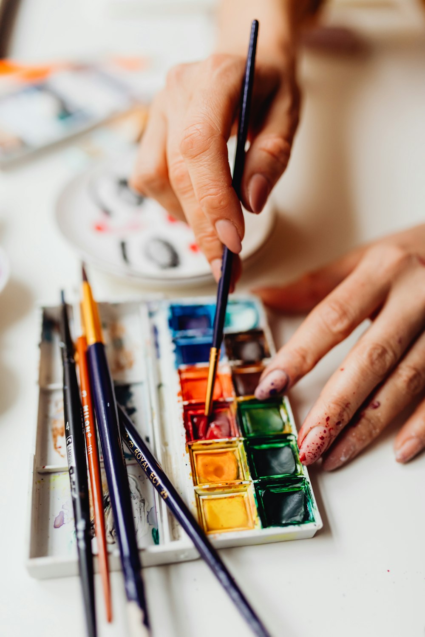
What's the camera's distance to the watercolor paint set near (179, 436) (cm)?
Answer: Approx. 31.2 cm
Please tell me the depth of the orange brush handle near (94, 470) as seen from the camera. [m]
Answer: Approx. 0.289 m
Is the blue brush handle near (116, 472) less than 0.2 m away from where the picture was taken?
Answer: No
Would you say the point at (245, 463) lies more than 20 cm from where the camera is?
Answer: Yes
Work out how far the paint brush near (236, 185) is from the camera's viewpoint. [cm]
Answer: Approx. 31.6 cm
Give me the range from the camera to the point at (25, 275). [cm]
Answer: Approx. 39.4 cm
